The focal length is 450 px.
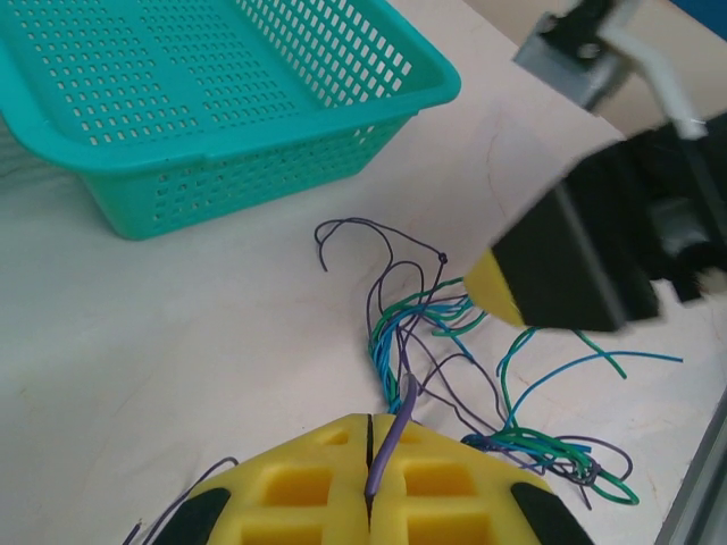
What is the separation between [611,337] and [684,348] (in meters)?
0.082

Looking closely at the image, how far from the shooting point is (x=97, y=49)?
0.353m

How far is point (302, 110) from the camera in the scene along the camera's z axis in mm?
392

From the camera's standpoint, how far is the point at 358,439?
7.9 centimetres

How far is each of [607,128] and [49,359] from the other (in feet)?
2.097

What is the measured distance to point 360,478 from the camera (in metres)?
0.067

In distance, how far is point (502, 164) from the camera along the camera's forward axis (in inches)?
17.91

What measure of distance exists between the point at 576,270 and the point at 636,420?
234mm

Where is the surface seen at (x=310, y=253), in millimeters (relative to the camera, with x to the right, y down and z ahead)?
(-37, -13, 313)

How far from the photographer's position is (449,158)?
0.430m

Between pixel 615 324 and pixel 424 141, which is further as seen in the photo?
pixel 424 141

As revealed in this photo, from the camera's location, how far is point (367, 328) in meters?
0.294

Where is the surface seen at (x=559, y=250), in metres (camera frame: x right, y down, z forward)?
(0.070, -0.008, 0.160)

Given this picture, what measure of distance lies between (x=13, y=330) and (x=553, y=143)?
523mm

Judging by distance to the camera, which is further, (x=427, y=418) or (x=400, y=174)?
(x=400, y=174)

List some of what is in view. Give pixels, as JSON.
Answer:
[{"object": "purple cable", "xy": [400, 414]}]

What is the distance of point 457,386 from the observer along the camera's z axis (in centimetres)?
29.1

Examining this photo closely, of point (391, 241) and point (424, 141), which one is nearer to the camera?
point (391, 241)
